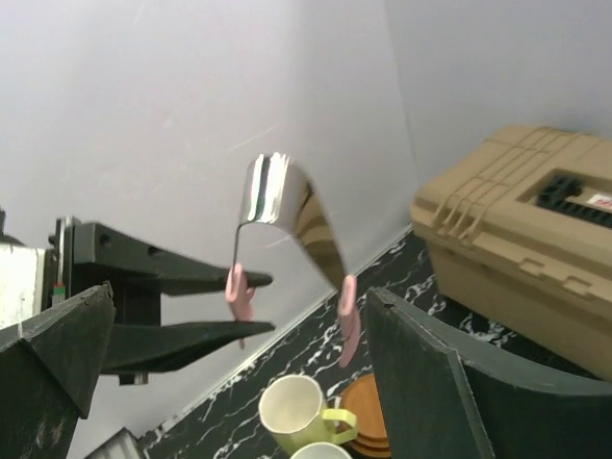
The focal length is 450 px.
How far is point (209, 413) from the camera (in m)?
0.730
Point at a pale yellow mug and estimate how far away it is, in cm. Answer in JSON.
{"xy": [299, 419], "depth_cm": 54.8}
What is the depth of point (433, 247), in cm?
66.8
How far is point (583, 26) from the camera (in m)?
0.549
